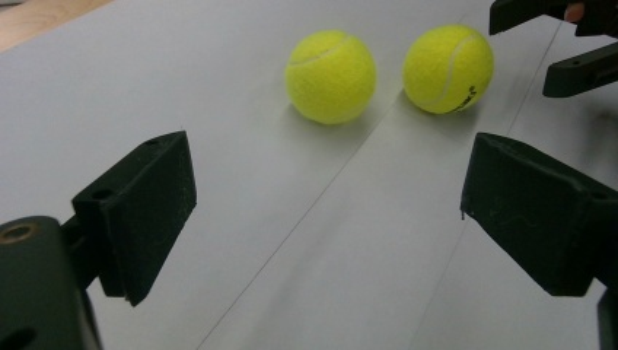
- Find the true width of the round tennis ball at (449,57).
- approx. 2.4 inches
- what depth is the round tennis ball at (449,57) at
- approx. 8.7 inches
